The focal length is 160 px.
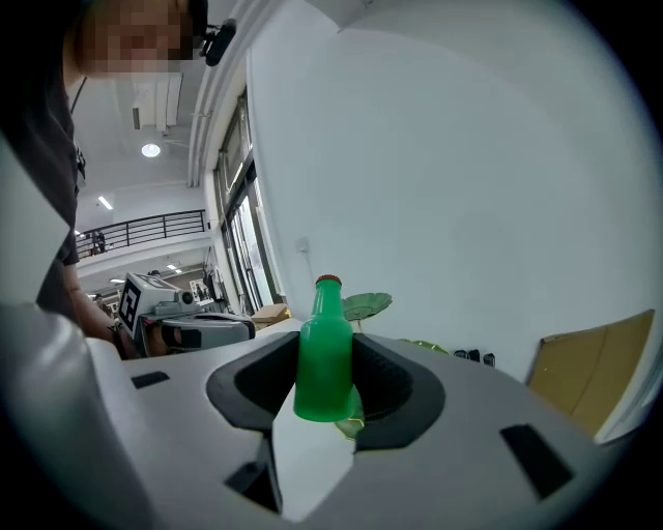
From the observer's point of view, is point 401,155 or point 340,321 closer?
point 340,321

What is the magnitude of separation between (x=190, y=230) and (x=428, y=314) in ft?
19.954

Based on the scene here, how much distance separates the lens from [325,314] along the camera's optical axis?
0.330 feet

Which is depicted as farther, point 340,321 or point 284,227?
point 284,227

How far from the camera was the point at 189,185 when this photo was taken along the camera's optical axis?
4121mm

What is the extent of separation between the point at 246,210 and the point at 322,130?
86.86 inches

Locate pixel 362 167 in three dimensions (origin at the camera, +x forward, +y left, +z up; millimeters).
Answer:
(584, -146, 379)

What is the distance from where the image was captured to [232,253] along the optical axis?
332.7 centimetres

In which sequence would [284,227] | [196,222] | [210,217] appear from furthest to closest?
[196,222] > [210,217] > [284,227]

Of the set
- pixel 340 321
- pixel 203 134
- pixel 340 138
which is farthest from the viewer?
pixel 203 134

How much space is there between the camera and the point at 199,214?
4.295m

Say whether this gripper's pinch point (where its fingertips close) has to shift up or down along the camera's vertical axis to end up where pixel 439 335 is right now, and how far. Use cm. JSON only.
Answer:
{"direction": "down", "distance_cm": 24.6}

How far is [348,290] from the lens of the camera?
0.775 m

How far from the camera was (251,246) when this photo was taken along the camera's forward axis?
2479mm

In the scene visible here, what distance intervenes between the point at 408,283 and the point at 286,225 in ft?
2.736

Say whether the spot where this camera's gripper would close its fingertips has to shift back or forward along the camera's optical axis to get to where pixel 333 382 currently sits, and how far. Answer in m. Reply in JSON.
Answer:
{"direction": "back", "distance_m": 0.028}

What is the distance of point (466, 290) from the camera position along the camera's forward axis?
1.345ft

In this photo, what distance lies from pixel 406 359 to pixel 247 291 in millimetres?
3699

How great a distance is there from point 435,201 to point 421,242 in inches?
5.84

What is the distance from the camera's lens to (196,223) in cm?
421.9

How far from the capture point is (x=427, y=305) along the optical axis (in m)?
0.515

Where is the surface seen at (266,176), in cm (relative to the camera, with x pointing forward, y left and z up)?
(111.9, 47.9, 65.6)

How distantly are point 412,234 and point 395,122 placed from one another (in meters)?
0.427

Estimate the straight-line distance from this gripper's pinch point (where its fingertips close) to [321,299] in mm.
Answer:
24

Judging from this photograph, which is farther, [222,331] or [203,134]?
[203,134]

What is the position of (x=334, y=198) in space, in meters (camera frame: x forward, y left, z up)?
(0.719, -0.035, 0.290)

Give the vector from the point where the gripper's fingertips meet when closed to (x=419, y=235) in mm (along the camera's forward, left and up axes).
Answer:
(389, -329, 134)
